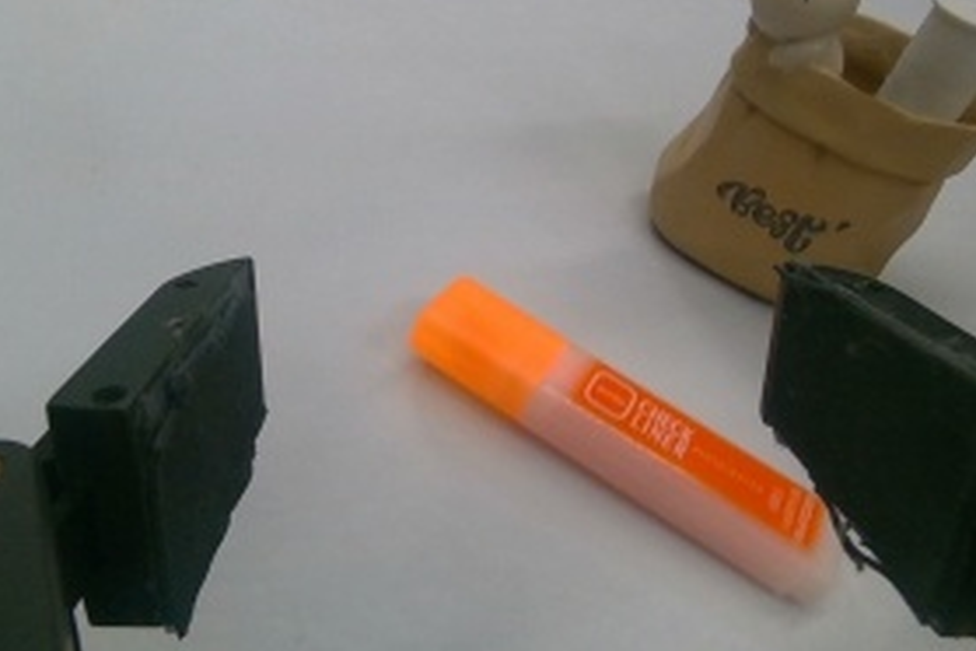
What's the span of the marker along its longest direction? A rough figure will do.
4 in
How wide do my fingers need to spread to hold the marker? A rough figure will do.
1 in
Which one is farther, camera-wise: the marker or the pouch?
the pouch
